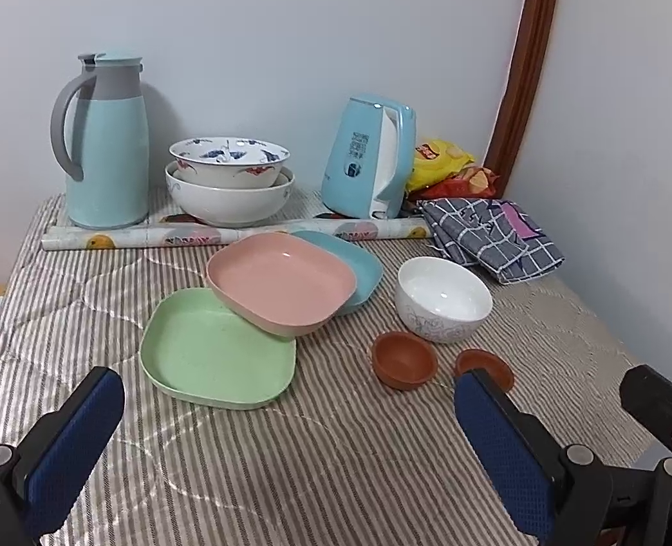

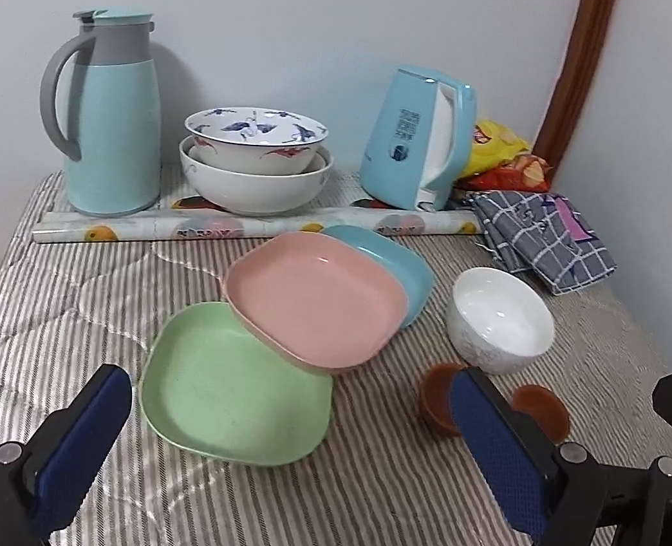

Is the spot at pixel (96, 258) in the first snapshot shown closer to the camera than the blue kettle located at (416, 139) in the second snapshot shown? Yes
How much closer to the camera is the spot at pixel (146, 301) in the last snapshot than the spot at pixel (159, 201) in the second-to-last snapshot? 24.3 cm
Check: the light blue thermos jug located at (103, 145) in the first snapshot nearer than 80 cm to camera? Yes
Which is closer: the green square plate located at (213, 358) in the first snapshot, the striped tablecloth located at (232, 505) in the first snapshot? The striped tablecloth
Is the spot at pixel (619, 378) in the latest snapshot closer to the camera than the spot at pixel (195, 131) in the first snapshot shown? Yes
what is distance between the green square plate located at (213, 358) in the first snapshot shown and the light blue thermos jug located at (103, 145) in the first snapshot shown 31.0 cm
